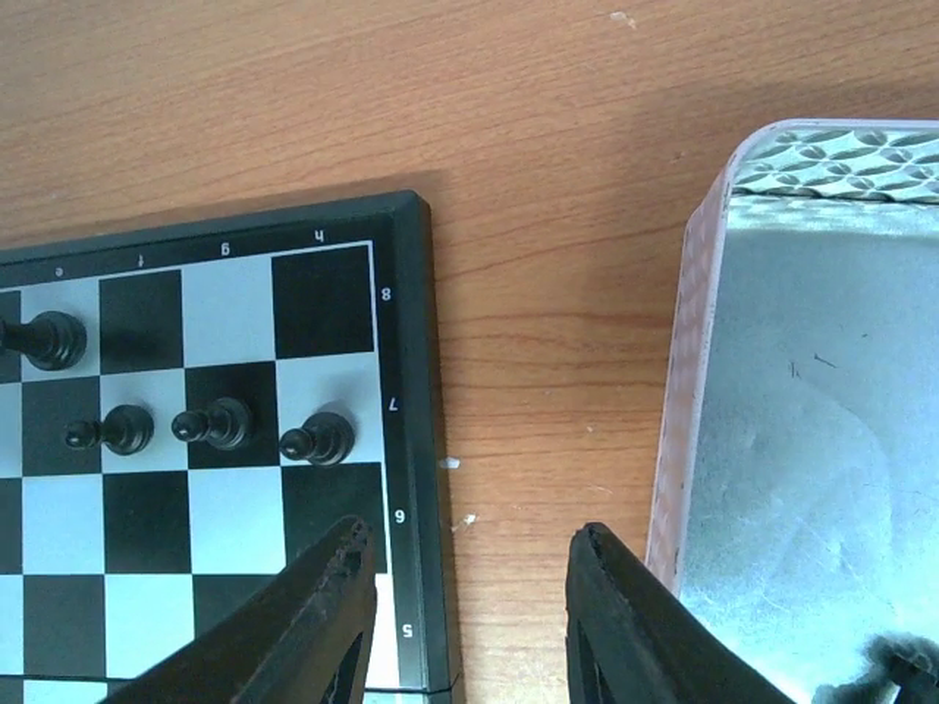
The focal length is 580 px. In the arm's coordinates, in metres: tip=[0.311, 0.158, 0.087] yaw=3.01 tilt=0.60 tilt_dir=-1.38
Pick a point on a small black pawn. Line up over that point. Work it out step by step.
Small black pawn: pixel (53, 338)
Where the gripper would land: (534, 478)
Offset right in the image ≈ -0.146 m
Offset up in the image ≈ 0.043 m
Image right, in the arm's axes = (cos(yaw), sin(yaw)) = (cos(3.01), sin(3.01)) = (-0.991, 0.131)
Image up, in the arm's axes = (-sin(yaw), cos(yaw)) = (-0.131, -0.991)
Move = offset right × image right + offset up × image up = -0.146 × (-0.991, 0.131) + 0.043 × (-0.131, -0.991) = (0.139, -0.062) m
Target = tip + move = (0.311, 0.158) + (0.139, -0.062) = (0.450, 0.096) m
Distance to move = √(0.139² + (-0.062)²) = 0.152 m
Lined up before the move (within 0.02 m)? 0.152 ≥ 0.02, so no
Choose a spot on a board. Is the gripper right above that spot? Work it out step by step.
Board: pixel (295, 311)
Where the gripper would land: (534, 478)
Offset right in the image ≈ -0.068 m
Offset up in the image ≈ 0.049 m
Image right, in the arm's axes = (cos(yaw), sin(yaw)) = (cos(3.01), sin(3.01)) = (-0.991, 0.131)
Image up, in the arm's axes = (-sin(yaw), cos(yaw)) = (-0.131, -0.991)
Move = offset right × image right + offset up × image up = -0.068 × (-0.991, 0.131) + 0.049 × (-0.131, -0.991) = (0.061, -0.057) m
Target = tip + move = (0.311, 0.158) + (0.061, -0.057) = (0.372, 0.101) m
Distance to move = √(0.061² + (-0.057)²) = 0.083 m
Lined up (within 0.02 m)? 0.083 ≥ 0.02, so no
